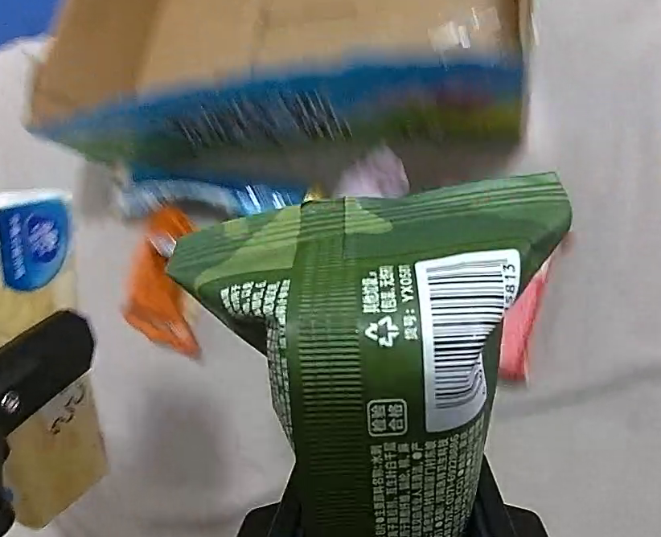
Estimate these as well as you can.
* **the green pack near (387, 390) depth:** 0.069m.
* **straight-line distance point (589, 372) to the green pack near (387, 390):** 0.188m.
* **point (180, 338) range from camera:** 0.288m.
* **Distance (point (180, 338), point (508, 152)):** 0.215m.
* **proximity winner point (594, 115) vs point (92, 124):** Point (594, 115).
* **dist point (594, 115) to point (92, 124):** 0.293m.
